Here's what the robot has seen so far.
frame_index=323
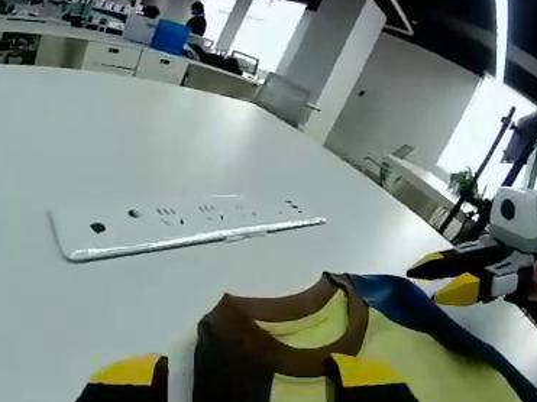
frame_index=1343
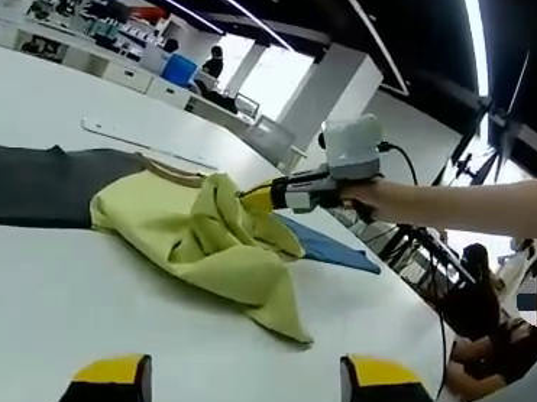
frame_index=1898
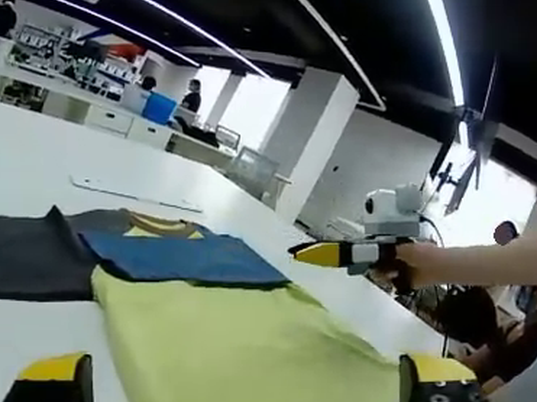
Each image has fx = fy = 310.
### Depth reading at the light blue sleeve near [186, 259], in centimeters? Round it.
38

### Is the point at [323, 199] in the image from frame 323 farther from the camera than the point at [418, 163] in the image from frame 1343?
No.

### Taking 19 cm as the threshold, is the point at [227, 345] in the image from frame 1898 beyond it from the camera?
Yes.

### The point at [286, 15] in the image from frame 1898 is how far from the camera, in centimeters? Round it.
351

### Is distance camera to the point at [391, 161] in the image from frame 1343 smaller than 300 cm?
No.

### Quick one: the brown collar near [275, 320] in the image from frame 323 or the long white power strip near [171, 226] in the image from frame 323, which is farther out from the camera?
long white power strip

